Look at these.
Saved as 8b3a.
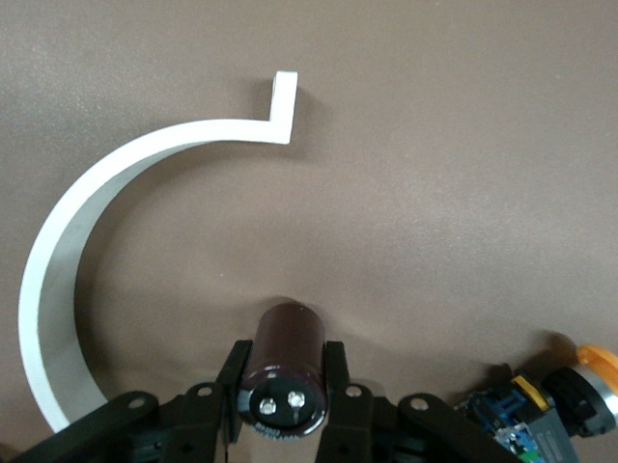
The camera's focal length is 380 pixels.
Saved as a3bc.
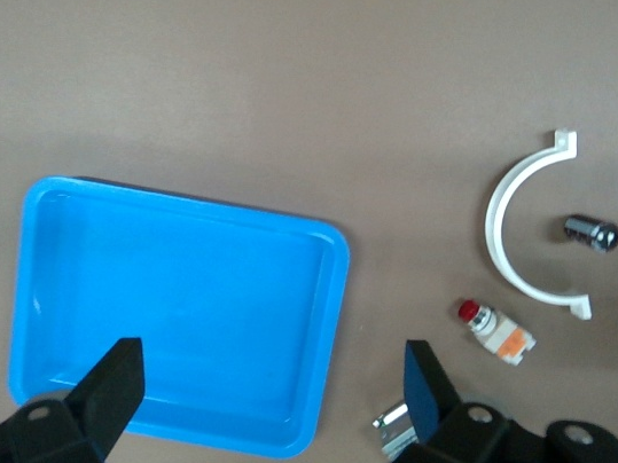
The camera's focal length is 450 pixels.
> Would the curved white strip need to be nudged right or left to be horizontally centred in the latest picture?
left
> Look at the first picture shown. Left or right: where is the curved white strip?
left
